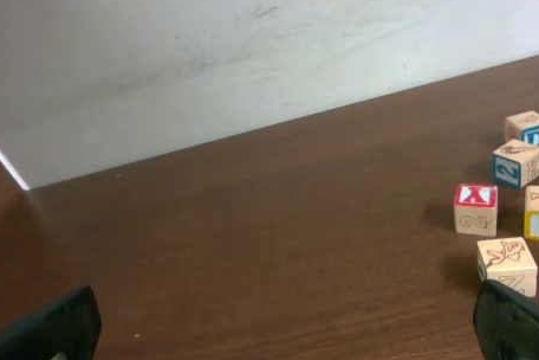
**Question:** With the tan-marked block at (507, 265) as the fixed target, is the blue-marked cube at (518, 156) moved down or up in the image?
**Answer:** Down.

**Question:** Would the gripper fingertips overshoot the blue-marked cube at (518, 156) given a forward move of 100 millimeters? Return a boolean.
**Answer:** False

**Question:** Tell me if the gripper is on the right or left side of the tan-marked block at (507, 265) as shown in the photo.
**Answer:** Left.

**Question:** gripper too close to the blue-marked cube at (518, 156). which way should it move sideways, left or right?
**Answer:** Left.

